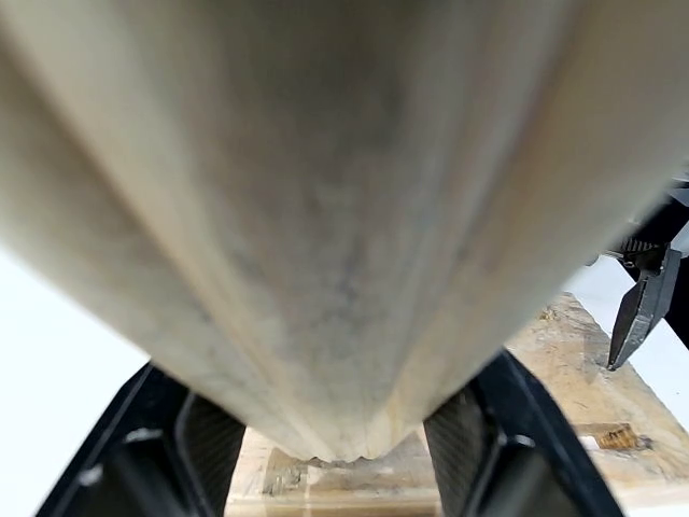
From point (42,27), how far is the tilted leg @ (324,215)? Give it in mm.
37 mm
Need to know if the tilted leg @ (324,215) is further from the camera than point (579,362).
No
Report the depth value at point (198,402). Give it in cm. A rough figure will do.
6 cm
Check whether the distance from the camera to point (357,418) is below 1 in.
No
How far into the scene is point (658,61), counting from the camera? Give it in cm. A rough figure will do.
4 cm
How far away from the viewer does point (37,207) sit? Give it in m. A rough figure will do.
0.04 m
